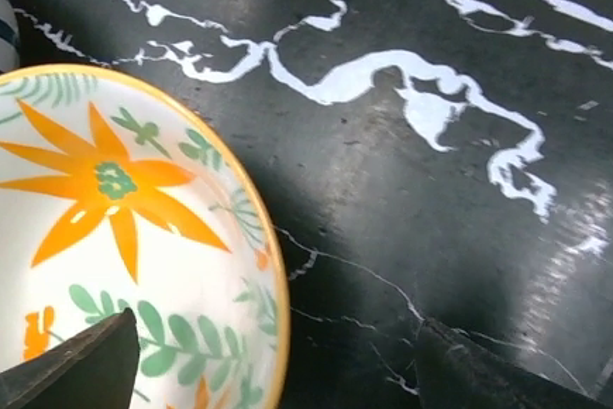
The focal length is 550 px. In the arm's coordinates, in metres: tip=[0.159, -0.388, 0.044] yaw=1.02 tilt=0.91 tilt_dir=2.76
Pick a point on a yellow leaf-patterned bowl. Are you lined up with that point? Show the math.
Yellow leaf-patterned bowl: at (62, 199)
Spot straight below the gripper: (273, 333)
Gap right in the image ≈ -0.071 m
Gap up in the image ≈ 0.040 m
Image right, in the arm's axes = (cos(yaw), sin(yaw)) = (cos(1.02), sin(1.02)) = (0.523, 0.852)
Image up, in the arm's axes = (-sin(yaw), cos(yaw)) = (-0.852, 0.523)
Move = gap right × image right + gap up × image up = -0.071 × (0.523, 0.852) + 0.040 × (-0.852, 0.523) = (-0.071, -0.040) m
Target = tip + move = (0.159, -0.388) + (-0.071, -0.040) = (0.088, -0.428) m
Distance to move = √((-0.071)² + (-0.040)²) = 0.081 m
Lined up (within 0.02 m)? 0.081 ≥ 0.02, so no
